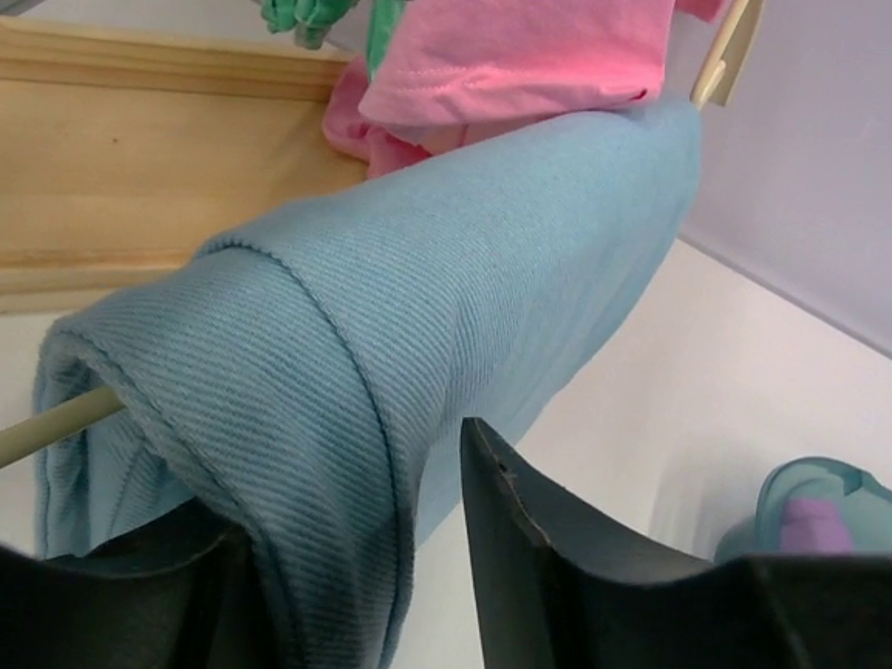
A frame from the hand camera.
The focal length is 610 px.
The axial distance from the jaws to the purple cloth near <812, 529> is 0.07 m.
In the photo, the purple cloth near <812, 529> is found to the right of the gripper.
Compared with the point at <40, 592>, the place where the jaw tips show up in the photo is higher.
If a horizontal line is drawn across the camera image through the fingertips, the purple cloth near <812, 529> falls below it.
